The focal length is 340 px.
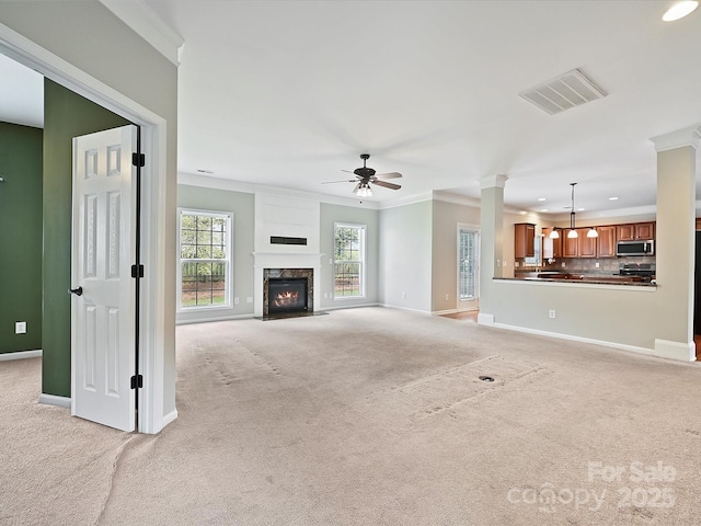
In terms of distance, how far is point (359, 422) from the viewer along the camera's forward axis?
246cm

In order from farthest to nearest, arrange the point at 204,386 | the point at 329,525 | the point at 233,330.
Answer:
the point at 233,330
the point at 204,386
the point at 329,525

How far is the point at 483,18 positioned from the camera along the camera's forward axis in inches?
85.4

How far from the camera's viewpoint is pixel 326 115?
3.70 m

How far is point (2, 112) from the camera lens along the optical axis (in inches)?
141

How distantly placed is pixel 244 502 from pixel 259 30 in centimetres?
286

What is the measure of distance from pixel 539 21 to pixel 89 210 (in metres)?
3.40

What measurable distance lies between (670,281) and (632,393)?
6.62 feet

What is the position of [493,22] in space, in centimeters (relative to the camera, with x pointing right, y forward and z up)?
(94, 221, 158)

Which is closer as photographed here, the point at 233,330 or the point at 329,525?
the point at 329,525

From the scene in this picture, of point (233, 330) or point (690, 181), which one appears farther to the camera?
point (233, 330)

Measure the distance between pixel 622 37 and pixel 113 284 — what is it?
3945 millimetres

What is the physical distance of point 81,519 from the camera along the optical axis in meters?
1.51

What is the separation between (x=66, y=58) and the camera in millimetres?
1628

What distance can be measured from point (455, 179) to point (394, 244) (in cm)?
255

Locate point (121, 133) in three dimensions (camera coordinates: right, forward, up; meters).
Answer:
(-1.59, 2.33, 0.90)

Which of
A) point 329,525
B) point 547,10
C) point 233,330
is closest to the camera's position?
point 329,525

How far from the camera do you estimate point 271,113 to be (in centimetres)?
365

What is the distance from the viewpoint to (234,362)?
3.92 m

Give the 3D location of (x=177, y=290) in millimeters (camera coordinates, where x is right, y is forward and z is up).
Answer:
(-3176, 6195, -514)

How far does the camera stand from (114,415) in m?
2.36

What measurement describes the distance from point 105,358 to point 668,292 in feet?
19.5

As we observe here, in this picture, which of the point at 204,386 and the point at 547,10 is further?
the point at 204,386
